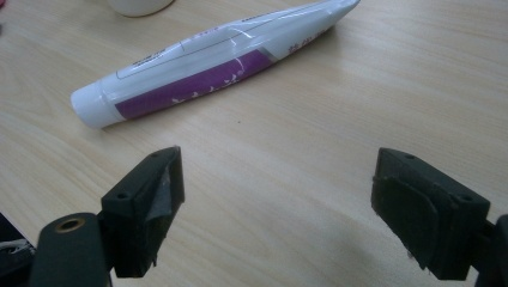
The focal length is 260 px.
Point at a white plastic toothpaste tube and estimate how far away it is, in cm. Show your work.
Location: (223, 55)
Edges: (207, 31), (228, 84)
Apparent size = sqrt((228 - 207)^2 + (84 - 31)^2) = 57 px
Physical size: about 3.7 cm
Depth = focal length * physical size / apparent size = 260 * 3.7 / 57 = 16.9 cm
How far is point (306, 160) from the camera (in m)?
0.151
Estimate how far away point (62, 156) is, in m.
0.175
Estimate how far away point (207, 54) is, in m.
0.170
